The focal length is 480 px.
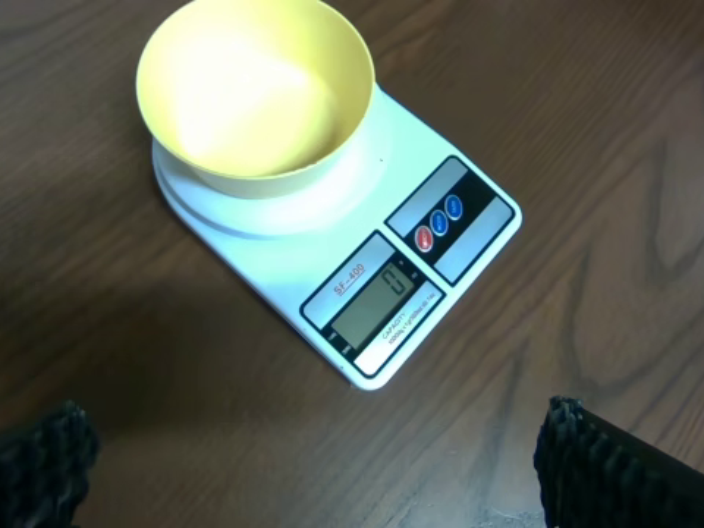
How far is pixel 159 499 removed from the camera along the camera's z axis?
23.3cm

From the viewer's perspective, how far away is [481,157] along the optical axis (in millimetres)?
334

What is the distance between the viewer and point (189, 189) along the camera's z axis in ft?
0.85

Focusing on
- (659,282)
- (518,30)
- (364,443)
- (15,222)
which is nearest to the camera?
(364,443)

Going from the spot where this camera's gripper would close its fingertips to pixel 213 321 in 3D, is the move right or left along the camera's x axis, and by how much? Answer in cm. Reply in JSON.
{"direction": "left", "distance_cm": 7.3}

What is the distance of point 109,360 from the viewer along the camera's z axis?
255mm

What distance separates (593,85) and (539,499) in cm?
29.4

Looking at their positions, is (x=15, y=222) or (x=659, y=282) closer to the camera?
(x=15, y=222)

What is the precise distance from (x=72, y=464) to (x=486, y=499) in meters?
0.22

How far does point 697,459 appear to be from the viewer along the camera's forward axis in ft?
0.90

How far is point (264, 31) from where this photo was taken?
0.27 metres

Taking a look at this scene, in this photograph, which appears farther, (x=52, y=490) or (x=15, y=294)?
(x=15, y=294)

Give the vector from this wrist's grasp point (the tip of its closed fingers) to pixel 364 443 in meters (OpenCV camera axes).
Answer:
(0.014, 0.062, 0.161)

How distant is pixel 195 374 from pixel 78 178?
0.495 ft

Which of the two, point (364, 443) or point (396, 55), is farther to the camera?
point (396, 55)

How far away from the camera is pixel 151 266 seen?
0.28 meters

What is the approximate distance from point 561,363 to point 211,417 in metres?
0.20

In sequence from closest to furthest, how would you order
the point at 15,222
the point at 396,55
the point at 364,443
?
the point at 364,443 < the point at 15,222 < the point at 396,55

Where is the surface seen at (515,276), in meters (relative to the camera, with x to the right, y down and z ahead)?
(0.101, 0.008, 0.303)

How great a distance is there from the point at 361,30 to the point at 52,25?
0.23 meters

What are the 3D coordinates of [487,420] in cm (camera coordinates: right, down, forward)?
(7.5, 8.7, 26.9)

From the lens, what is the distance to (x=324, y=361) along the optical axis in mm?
269

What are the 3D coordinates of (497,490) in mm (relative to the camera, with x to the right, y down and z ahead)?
(77, 120, 256)

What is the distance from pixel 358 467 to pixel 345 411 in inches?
1.14

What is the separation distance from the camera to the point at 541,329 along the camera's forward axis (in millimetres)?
293

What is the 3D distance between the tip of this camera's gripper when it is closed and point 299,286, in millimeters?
171

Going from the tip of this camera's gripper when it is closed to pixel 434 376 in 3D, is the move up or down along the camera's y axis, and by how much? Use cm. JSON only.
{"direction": "down", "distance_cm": 3.0}
